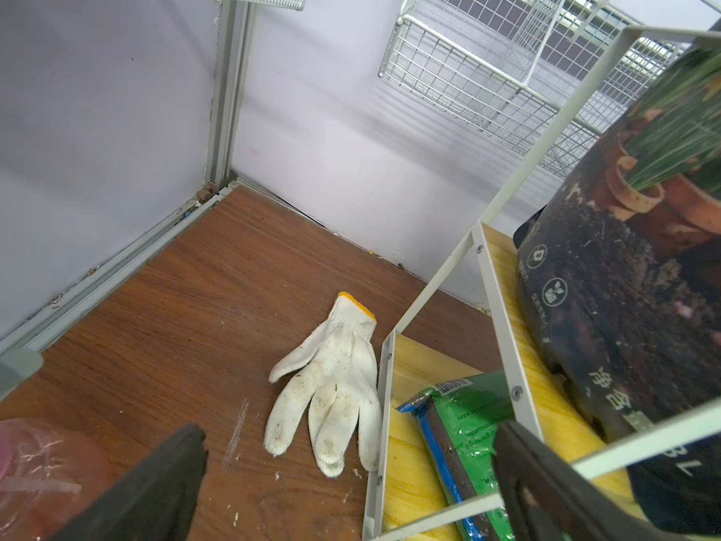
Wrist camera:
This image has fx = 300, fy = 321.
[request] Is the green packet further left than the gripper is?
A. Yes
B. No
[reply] B
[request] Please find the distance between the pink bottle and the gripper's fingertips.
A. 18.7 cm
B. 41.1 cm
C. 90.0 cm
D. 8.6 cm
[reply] A
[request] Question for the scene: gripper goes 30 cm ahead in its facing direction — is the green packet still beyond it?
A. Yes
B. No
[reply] B
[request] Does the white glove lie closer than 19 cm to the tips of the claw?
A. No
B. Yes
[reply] A
